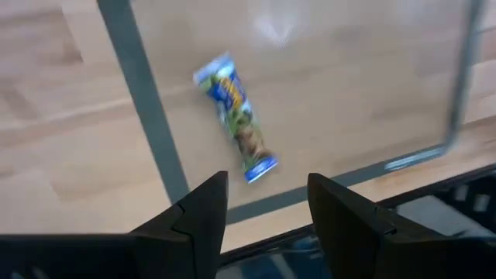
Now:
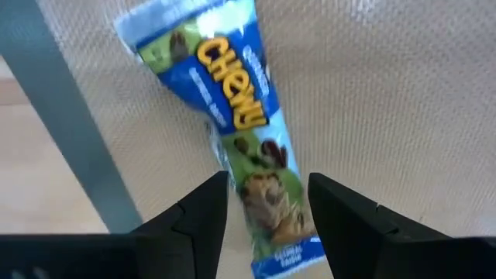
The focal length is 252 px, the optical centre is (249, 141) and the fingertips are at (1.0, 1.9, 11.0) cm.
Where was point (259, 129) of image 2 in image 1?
[241, 106]
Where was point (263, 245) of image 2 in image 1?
[248, 158]
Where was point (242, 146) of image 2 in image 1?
[235, 115]
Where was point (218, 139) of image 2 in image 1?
[224, 114]
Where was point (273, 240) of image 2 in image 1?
[252, 156]
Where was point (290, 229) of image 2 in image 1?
[258, 149]
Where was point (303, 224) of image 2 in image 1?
[263, 145]
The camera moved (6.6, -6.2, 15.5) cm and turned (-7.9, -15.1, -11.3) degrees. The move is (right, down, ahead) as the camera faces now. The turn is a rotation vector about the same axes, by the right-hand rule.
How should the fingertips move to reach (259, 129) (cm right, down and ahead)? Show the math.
In image 1: (241, 106)
Lens distortion: small
With the camera's turn undone = (241, 106) rotated by (7.9, 15.1, 11.3) degrees = (320, 74)
Shift in x = 320 - 259 = 61 px
Pixels from centre = 320 - 249 = 71 px
Depth = (focal length * move right - pixels from centre * move ahead) / shift = (252 * 6.6 - 71 * 15.5) / 61 = (1663.2 - 1100.5) / 61 = 562.7 / 61 = 9.2 cm
Right of the camera = (x - centre x) * depth / focal length = (259 - 249) * 9.2 / 252 = 0.4 cm
Down from the camera = (y - centre y) * depth / focal length = (129 - 141) * 9.2 / 252 = -0.4 cm
Offset = (right, down, depth) - fingertips = (0.4, -0.4, 9.2) - (1.0, 1.9, 11.0) = (-0.6, -2.3, -1.8) cm
Between the fingers? no
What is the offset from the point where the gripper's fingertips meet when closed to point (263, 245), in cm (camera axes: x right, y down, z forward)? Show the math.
In image 1: (248, 158)
Lens distortion: small
With the camera's turn undone = (248, 158) rotated by (7.9, 15.1, 11.3) degrees = (316, 129)
Shift in y = 129 - 245 = -116 px
Pixels from centre = 129 - 141 = -12 px
Depth = (focal length * move down - pixels from centre * move ahead) / shift = (252 * (-6.2) - (-12) * 15.5) / (-116) = (-1562.4 - (-186)) / (-116) = -1376.4 / (-116) = 11.9 cm
Right of the camera = (x - centre x) * depth / focal length = (263 - 249) * 11.9 / 252 = 0.7 cm
Down from the camera = (y - centre y) * depth / focal length = (245 - 141) * 11.9 / 252 = 4.9 cm
Offset = (right, down, depth) - fingertips = (0.7, 4.9, 11.9) - (1.0, 1.9, 11.0) = (-0.3, 3.0, 0.9) cm
Between the fingers? no
